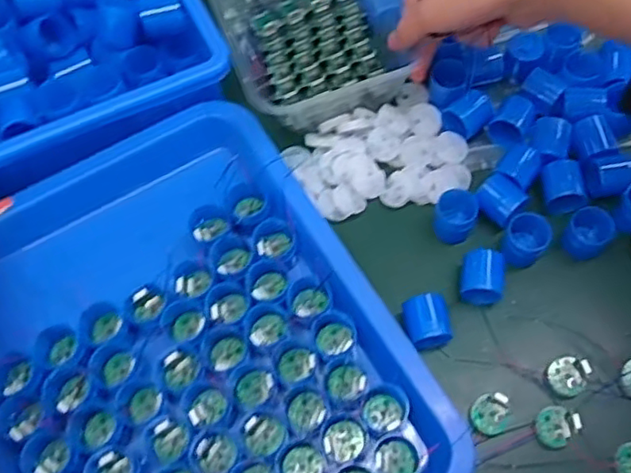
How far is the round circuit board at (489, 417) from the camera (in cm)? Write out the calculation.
Endpoints: (489, 393), (489, 438)
True span ≈ 2.9 cm
Apparent span = 438 - 393 = 45 px
Focal length ≈ 610 px
Distance from the camera = focal length × true span / apparent span = 610 × 2.9 / 45 = 39.3 cm
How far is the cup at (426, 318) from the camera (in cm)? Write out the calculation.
Endpoints: (420, 294), (432, 349)
True span ≈ 3.8 cm
Apparent span = √((432 - 420)² + (349 - 294)²) = 56 px
Distance from the camera = focal length × true span / apparent span = 610 × 3.8 / 56 = 41.4 cm
